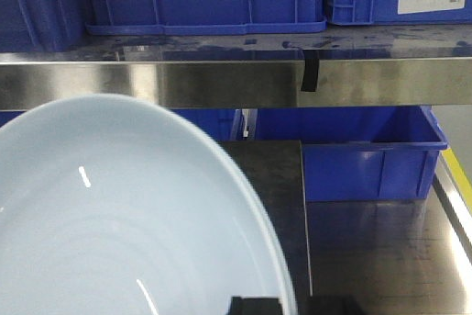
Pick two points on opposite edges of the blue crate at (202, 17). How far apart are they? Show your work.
Actual span: about 32.8 cm
Edges: (95, 17), (323, 17)
Span in the image = 323 - 95 = 228 px
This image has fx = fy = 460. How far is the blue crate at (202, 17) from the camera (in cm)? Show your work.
Depth = focal length * actual span / span in the image = 460 * 32.8 / 228 = 66.2 cm
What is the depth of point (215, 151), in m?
0.141
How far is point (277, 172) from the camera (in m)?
0.518
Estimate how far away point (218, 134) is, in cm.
106.0
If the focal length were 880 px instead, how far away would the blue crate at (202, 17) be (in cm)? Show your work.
Depth = focal length * actual span / span in the image = 880 * 32.8 / 228 = 126.6 cm
